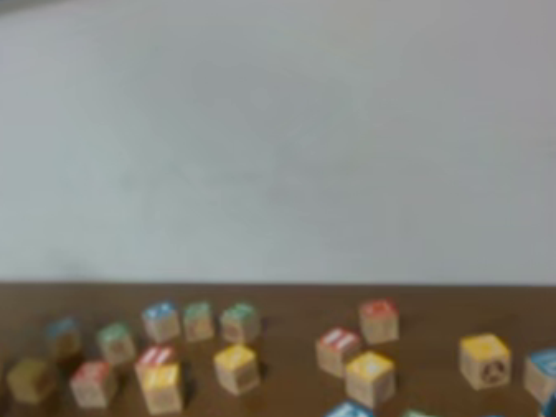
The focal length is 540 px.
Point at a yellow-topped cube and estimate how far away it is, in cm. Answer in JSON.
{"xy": [485, 365], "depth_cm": 43.7}
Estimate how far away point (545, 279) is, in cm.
57.0
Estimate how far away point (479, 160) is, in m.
0.535
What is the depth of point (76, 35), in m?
0.604
